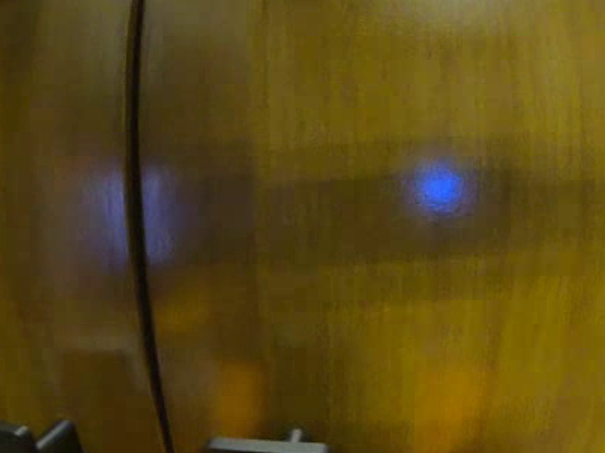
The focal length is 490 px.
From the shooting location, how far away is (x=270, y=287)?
0.448ft

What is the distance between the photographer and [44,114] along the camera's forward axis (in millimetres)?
122

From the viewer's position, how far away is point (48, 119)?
122 millimetres

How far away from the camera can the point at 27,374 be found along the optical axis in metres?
0.13

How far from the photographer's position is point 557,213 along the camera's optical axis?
125mm

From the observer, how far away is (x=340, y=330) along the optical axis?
13.5cm

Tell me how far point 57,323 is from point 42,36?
0.324 feet

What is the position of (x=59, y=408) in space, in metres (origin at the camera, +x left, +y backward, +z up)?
(0.082, -0.135, -0.065)

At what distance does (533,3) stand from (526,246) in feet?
0.25

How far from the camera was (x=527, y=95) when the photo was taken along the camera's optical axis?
0.12 metres

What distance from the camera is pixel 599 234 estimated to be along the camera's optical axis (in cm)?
12.4

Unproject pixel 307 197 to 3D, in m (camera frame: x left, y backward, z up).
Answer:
(-0.001, -0.133, 0.009)

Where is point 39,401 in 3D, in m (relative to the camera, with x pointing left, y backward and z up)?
(0.089, -0.135, -0.062)

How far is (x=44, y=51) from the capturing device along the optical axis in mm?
119
